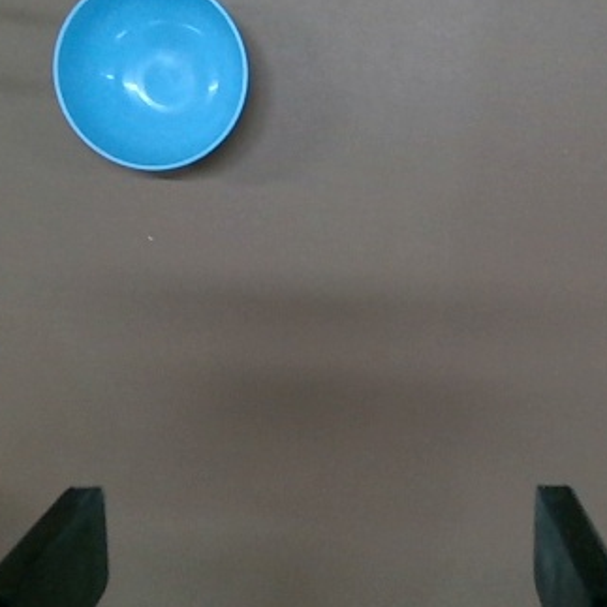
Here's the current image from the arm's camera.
### how much to move the arm left or right and up or down so it lines up with the blue bowl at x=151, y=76
Use centimetres. Round it.
15 centimeters to the left / 14 centimeters up

### In this picture, how far from the camera is the blue bowl? Use centimetres. Round it.
54 centimeters

